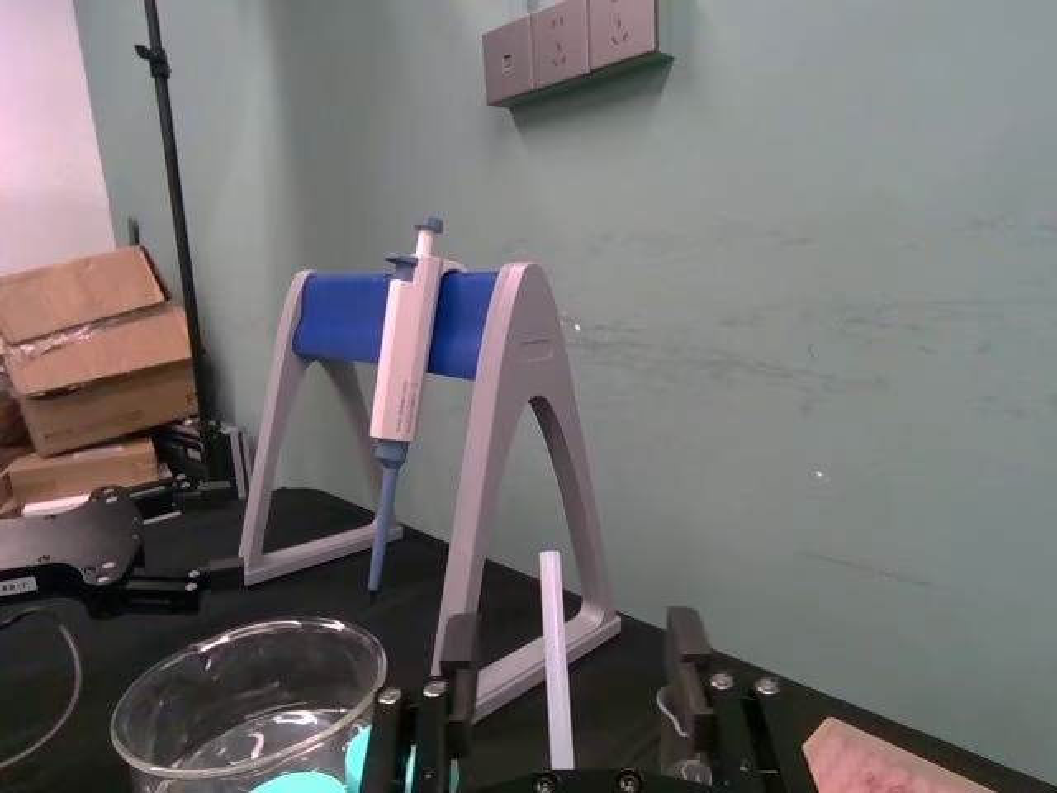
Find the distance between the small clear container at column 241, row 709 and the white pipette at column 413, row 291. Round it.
25 centimeters
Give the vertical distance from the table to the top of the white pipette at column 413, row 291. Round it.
27 centimeters
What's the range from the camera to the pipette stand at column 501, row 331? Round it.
37 centimeters
